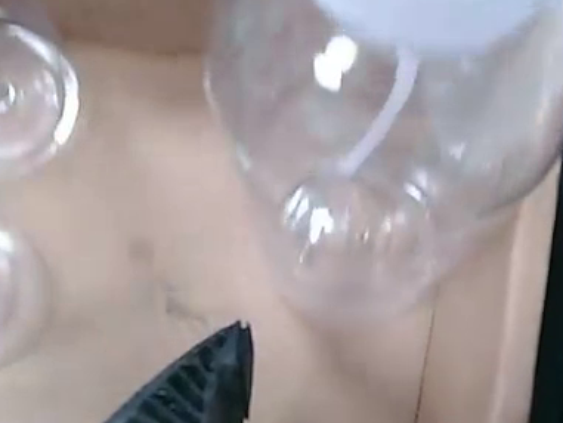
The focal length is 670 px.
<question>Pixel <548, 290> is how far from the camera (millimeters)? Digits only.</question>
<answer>149</answer>
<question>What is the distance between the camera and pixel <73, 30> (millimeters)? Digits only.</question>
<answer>163</answer>
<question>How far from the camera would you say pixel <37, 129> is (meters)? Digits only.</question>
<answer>0.159</answer>
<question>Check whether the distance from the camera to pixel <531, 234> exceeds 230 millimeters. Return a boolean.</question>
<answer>false</answer>
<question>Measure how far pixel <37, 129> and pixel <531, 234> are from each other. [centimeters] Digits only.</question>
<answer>11.1</answer>
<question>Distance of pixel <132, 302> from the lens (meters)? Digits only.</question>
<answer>0.155</answer>
